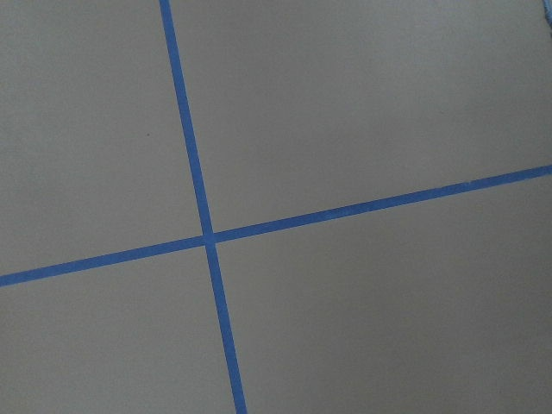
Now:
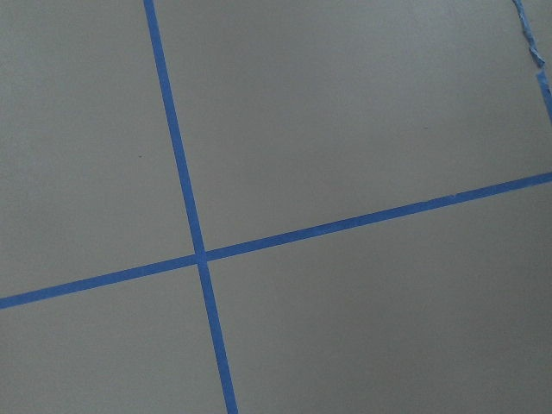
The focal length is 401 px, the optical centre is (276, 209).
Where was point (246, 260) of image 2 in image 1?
[255, 243]
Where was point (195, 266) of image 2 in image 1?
[203, 248]
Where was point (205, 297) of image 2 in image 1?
[212, 279]
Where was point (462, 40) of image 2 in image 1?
[483, 23]
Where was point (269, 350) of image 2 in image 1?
[276, 335]
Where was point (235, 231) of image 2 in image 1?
[245, 213]
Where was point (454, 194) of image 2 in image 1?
[470, 181]
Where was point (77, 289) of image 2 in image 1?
[81, 267]
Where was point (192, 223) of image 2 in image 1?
[201, 204]
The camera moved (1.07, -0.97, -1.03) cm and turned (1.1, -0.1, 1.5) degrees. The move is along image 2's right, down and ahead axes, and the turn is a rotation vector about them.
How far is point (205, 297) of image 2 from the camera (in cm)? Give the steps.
Match in image 1: (212, 279)
Lens distortion: small
Corrected for the turn = (212, 279) rotated by (-1.1, 0.1, -1.5) degrees = (214, 289)
Shift in x = 214 − 205 = 9 px, too small to triangulate
Depth by eye ≈ 39.1 cm
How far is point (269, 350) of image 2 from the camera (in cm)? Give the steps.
Match in image 1: (276, 335)
Lens distortion: small
Corrected for the turn = (276, 335) rotated by (-1.1, 0.1, -1.5) degrees = (280, 343)
Shift in x = 280 − 269 = 11 px
Pixels from centre = 280 − 276 = 4 px
Depth = (focal length × move right − pixels from centre × move ahead) ÷ shift = (401 × 1.07 − 4 × (-1.03)) ÷ 11 = (429.07 − (-4.12)) ÷ 11 = 433.19 ÷ 11 = 39.4 cm
